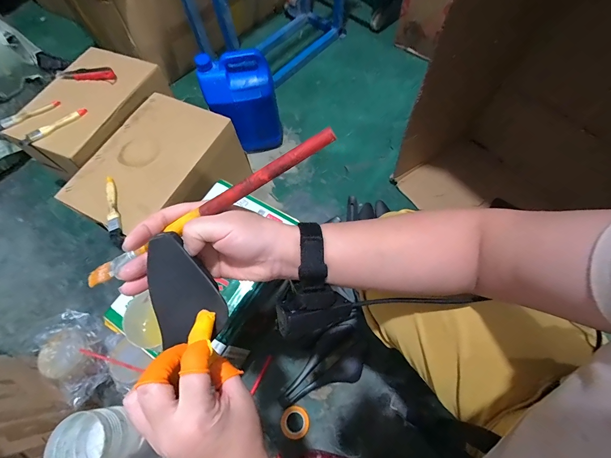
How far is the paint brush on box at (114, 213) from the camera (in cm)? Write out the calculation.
Edges: (106, 177), (120, 248)
Real size across the line of sight: about 15.2 cm
Apparent size = sqrt((120 - 106)^2 + (248 - 177)^2) = 72 px
Focal length: about 290 px
Distance from the camera = focal length * real size / apparent size = 290 * 15.2 / 72 = 61.2 cm
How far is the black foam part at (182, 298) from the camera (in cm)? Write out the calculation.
Edges: (159, 233), (186, 342)
Real size across the line of sight: about 9.8 cm
Apparent size = sqrt((186 - 159)^2 + (342 - 233)^2) = 112 px
Distance from the camera = focal length * real size / apparent size = 290 * 9.8 / 112 = 25.4 cm
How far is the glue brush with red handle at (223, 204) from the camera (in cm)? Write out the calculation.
Edges: (87, 284), (333, 132)
Real size across the line of sight: about 25.8 cm
Apparent size = sqrt((333 - 87)^2 + (284 - 132)^2) = 289 px
Distance from the camera = focal length * real size / apparent size = 290 * 25.8 / 289 = 25.9 cm
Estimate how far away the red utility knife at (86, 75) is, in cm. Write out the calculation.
Edges: (56, 74), (115, 74)
Real size across the line of sight: about 16.2 cm
Apparent size = 115 - 56 = 59 px
Distance from the camera = focal length * real size / apparent size = 290 * 16.2 / 59 = 79.6 cm
